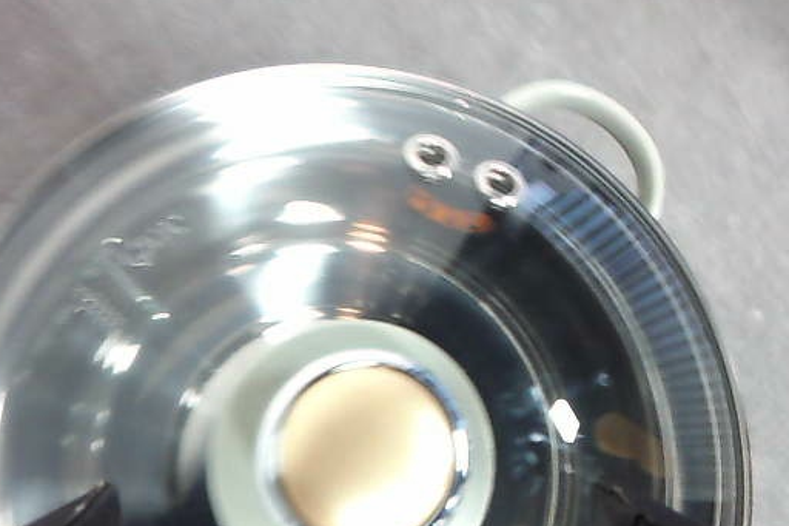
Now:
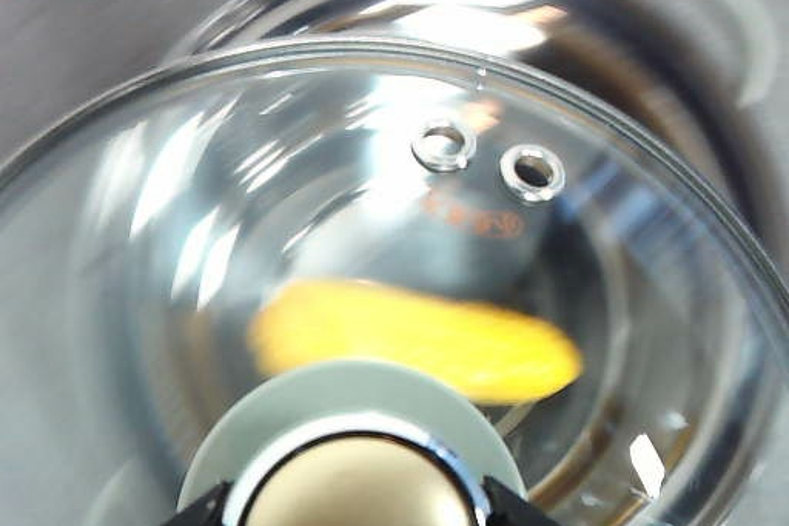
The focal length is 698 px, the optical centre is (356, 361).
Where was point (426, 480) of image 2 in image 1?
moved
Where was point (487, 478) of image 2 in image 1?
on the gripper
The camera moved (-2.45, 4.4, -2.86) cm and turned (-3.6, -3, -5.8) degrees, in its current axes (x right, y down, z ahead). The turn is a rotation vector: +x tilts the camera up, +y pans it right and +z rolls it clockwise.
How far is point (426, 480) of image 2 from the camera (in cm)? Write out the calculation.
Same point in image 1: it moved, so can't triangulate
Estimated depth ~ 10.7 cm
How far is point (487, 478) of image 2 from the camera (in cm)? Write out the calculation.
Same point in image 1: it moves with the camera, so can't triangulate
Estimated depth ~ 12.6 cm
